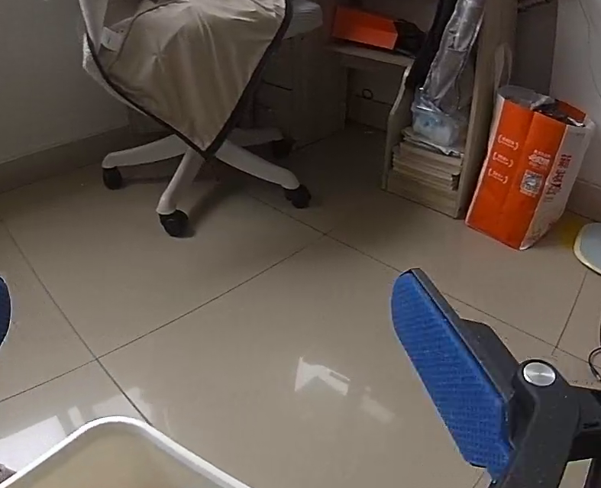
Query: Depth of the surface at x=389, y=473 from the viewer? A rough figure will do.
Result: roughly 62 centimeters
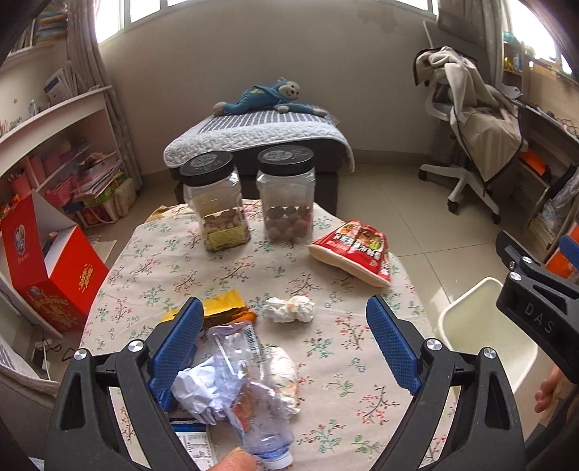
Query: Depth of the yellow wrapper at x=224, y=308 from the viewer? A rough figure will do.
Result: roughly 29 centimeters
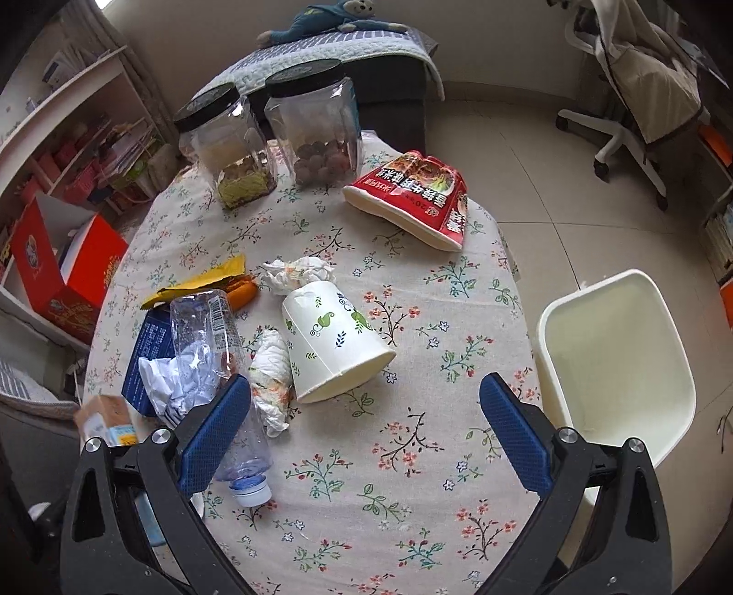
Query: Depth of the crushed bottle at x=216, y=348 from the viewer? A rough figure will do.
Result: roughly 19 centimeters
